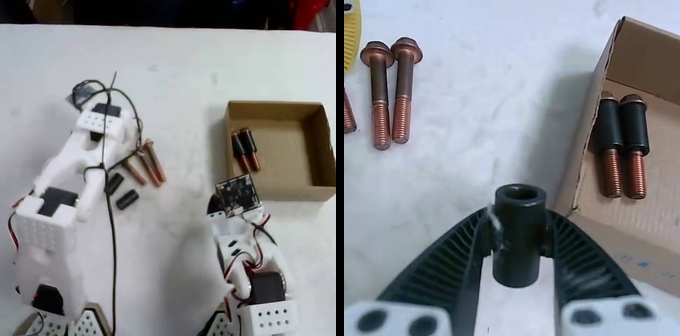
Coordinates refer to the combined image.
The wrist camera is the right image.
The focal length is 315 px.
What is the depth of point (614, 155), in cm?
20.8
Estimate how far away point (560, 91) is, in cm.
24.1
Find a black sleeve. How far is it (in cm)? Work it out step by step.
Position in the image: (519, 241)
Opposite edges: (520, 184), (520, 287)
Size in the image = 287 - 184 = 103 px
Actual size: about 4.1 cm
Distance from the camera = focal length * actual size / size in the image = 315 * 4.1 / 103 = 12.5 cm
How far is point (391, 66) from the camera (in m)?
0.219
